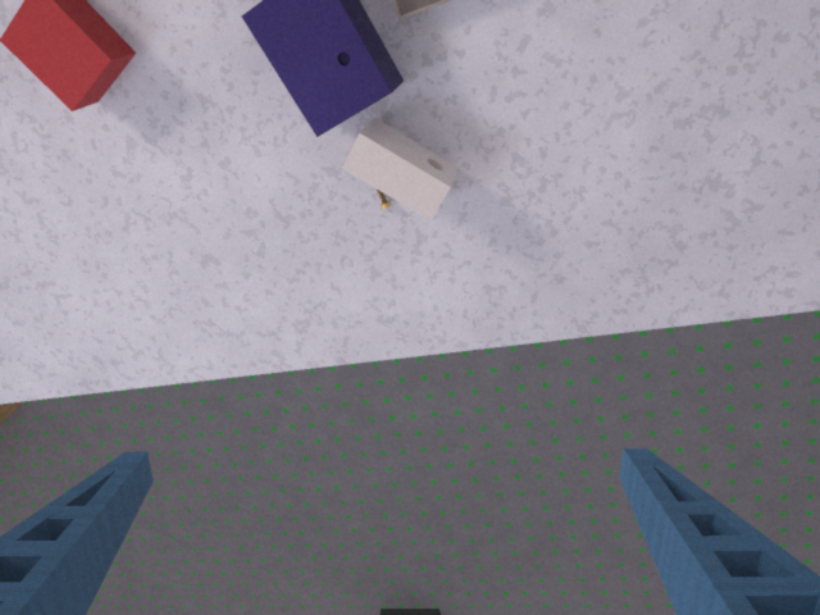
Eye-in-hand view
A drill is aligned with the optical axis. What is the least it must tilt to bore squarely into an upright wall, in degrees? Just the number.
59
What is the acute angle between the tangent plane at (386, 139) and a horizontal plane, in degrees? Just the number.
90
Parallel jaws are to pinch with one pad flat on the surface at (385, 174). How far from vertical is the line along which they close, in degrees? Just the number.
0
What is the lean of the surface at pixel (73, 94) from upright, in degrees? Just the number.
89
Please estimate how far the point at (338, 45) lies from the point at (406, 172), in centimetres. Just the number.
8
